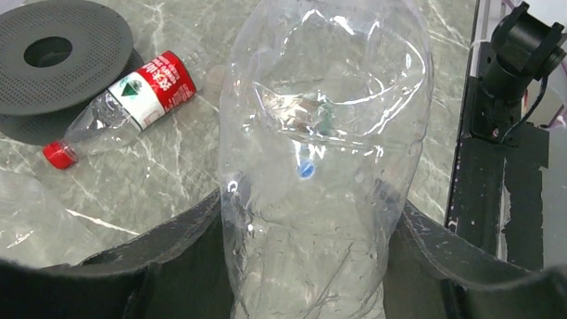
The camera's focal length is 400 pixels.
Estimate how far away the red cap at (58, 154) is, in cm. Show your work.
Real size ≈ 3.3 cm
Edges: (48, 144), (69, 166)
Size in pixels = √((69 − 48)² + (166 − 144)²) = 30 px
Depth = focal length × real size ÷ size in pixels = 400 × 3.3 ÷ 30 = 44.0 cm
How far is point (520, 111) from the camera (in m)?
0.58
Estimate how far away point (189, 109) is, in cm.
54.4
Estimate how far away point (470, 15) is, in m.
0.72
